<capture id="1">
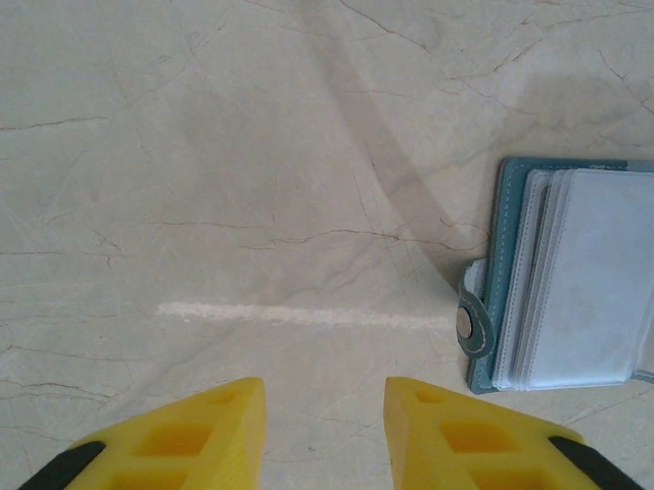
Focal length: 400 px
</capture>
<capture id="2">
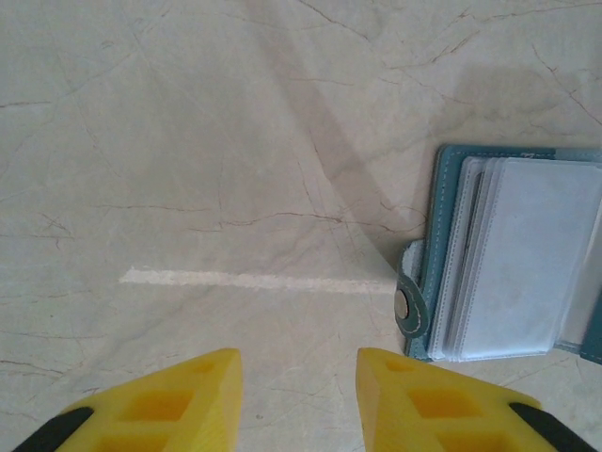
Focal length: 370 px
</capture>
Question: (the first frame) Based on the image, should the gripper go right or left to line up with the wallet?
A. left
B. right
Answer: B

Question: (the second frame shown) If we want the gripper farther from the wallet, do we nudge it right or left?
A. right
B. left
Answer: B

